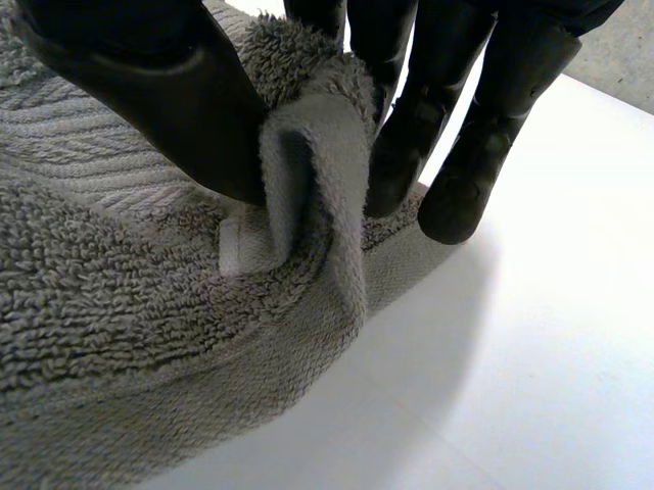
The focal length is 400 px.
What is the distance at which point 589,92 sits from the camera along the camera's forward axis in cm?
44.8

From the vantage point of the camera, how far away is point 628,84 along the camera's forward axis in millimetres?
469
